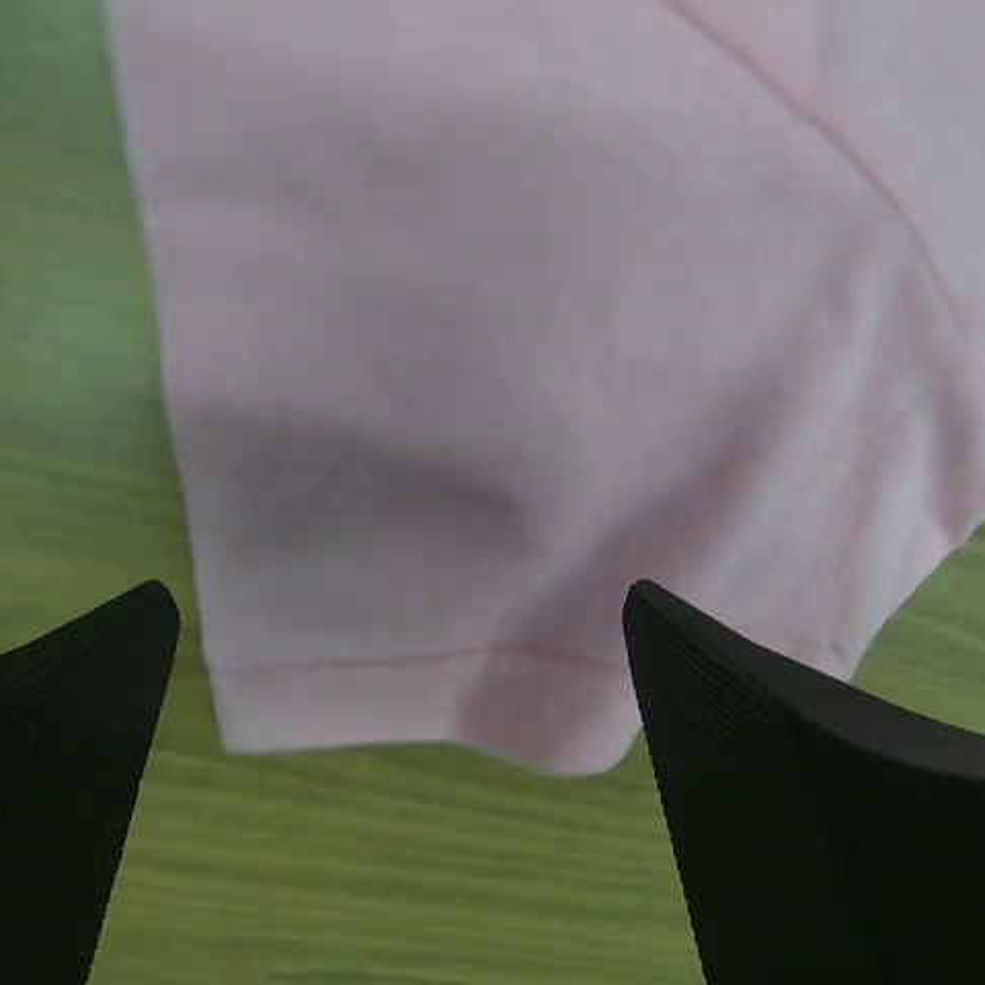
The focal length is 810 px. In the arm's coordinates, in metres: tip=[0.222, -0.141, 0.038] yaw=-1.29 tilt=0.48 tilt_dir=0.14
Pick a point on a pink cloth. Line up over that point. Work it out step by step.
Pink cloth: at (561, 302)
Spot straight below the gripper: (389, 540)
Offset right in the picture ~ 0.034 m
Offset up in the picture ~ 0.050 m
Picture right, in the arm's axes = (cos(yaw), sin(yaw)) = (cos(-1.29), sin(-1.29)) = (0.277, -0.961)
Picture up, in the arm's axes = (-sin(yaw), cos(yaw)) = (0.961, 0.277)
Move = offset right * picture right + offset up * picture up = 0.034 * (0.277, -0.961) + 0.050 * (0.961, 0.277) = (0.057, -0.019) m
New position = tip + move = (0.222, -0.141) + (0.057, -0.019) = (0.279, -0.160) m
Distance to move = sqrt(0.057**2 + (-0.019)**2) = 0.060 m
Lined up before moving (within 0.02 m)? 0.060 >= 0.02, so no
